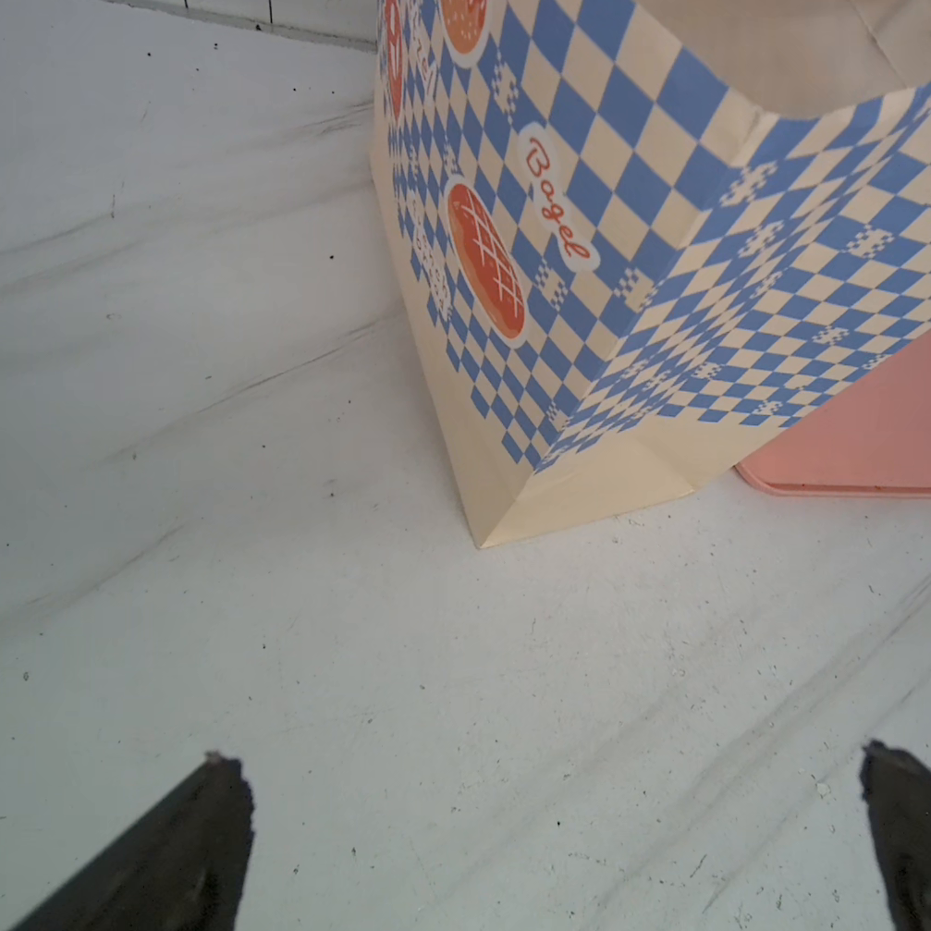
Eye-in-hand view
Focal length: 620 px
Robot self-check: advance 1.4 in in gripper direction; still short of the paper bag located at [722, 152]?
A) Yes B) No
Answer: A)
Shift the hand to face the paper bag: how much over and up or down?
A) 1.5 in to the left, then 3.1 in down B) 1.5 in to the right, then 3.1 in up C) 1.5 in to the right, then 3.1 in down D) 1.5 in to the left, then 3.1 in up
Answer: B)
